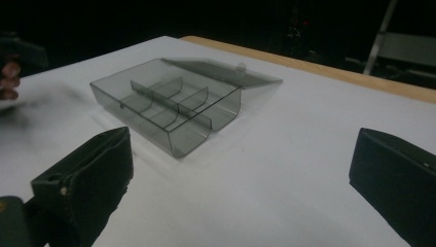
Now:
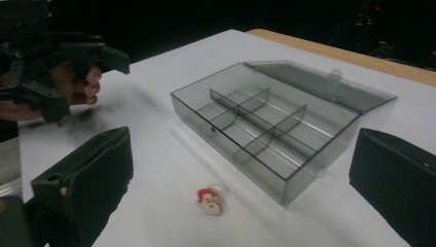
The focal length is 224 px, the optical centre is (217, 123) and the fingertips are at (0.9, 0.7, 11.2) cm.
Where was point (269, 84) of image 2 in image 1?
[182, 75]
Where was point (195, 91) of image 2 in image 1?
[116, 82]
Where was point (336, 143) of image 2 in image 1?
[220, 110]
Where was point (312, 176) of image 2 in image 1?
[204, 137]
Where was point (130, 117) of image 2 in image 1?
[54, 110]
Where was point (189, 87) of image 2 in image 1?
[109, 79]
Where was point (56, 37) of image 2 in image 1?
out of view
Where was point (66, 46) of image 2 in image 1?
out of view
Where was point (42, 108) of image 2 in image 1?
out of view
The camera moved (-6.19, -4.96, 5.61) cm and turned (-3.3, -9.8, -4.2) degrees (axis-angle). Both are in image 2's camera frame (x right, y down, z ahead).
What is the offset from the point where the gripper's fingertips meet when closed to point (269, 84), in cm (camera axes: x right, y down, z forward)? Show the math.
In image 1: (182, 75)
Lens distortion: small
With the camera's turn undone = (182, 75) rotated by (3.3, 9.8, 4.2) degrees = (224, 61)
Shift in x = 224 − 269 = -45 px
Pixels from centre = 224 − 217 = 7 px
Depth = (focal length × move right − pixels from centre × move ahead) ÷ shift = (224 × (-6.19) − 7 × 5.61) ÷ (-45) = (-1386.56 − 39.27) ÷ (-45) = -1425.83 ÷ (-45) = 31.7 cm
Right of the camera = (x − centre x) × depth ÷ focal length = (269 − 217) × 31.7 ÷ 224 = 7.4 cm
Down from the camera = (y − centre y) × depth ÷ focal length = (84 − 123) × 31.7 ÷ 224 = -5.5 cm
Offset = (right, down, depth) − fingertips = (7.4, -5.5, 31.7) − (0.9, 0.7, 11.2) = (6.5, -6.2, 20.5) cm
Between the fingers? no
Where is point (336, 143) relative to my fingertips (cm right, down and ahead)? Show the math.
In image 1: (220, 110)
Lens distortion: small
With the camera's turn undone = (220, 110) rotated by (3.3, 9.8, 4.2) degrees = (260, 98)
Shift in x = 260 − 336 = -76 px
Pixels from centre = 260 − 217 = 43 px
Depth = (focal length × move right − pixels from centre × move ahead) ÷ shift = (224 × (-6.19) − 43 × 5.61) ÷ (-76) = (-1386.56 − 241.23) ÷ (-76) = -1627.79 ÷ (-76) = 21.4 cm
Right of the camera = (x − centre x) × depth ÷ focal length = (336 − 217) × 21.4 ÷ 224 = 11.4 cm
Down from the camera = (y − centre y) × depth ÷ focal length = (143 − 123) × 21.4 ÷ 224 = 1.9 cm
Offset = (right, down, depth) − fingertips = (11.4, 1.9, 21.4) − (0.9, 0.7, 11.2) = (10.5, 1.2, 10.2) cm
Between the fingers? no
